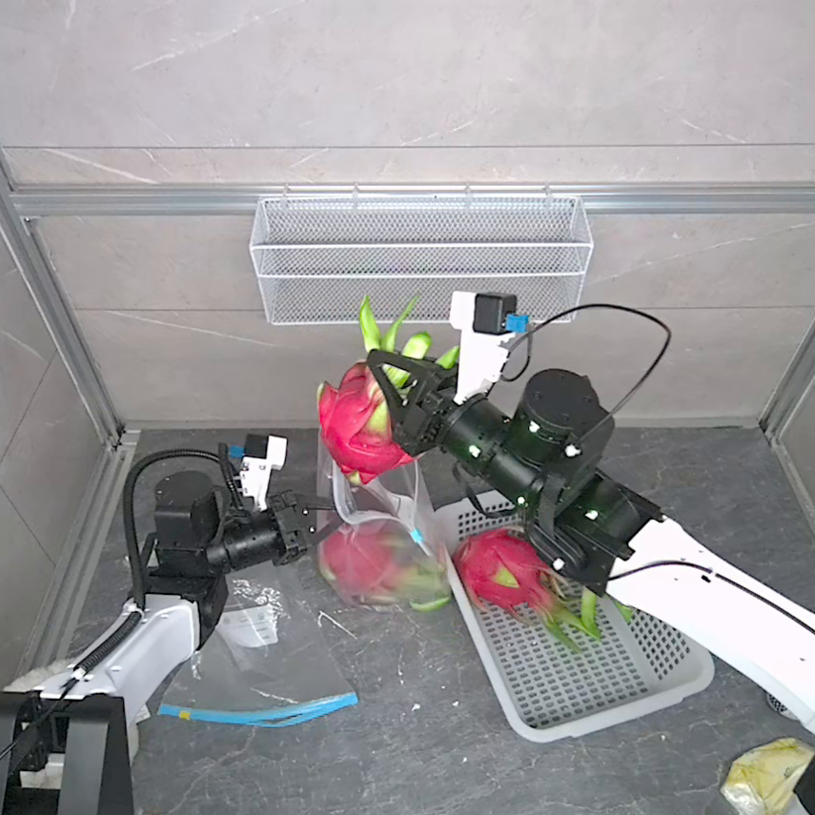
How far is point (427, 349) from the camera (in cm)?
61.8
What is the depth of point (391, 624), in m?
0.983
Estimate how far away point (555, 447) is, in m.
0.508
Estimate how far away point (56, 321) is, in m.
1.062
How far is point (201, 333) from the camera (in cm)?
112.3
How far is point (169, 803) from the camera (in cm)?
83.6
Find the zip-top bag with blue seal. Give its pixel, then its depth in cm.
(265, 662), 94.3 cm
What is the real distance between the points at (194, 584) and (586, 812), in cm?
53.4
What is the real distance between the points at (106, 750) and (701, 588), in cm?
42.0
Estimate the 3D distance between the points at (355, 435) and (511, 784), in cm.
48.4
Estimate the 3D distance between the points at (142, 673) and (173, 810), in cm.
38.4
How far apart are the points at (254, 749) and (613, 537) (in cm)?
57.0
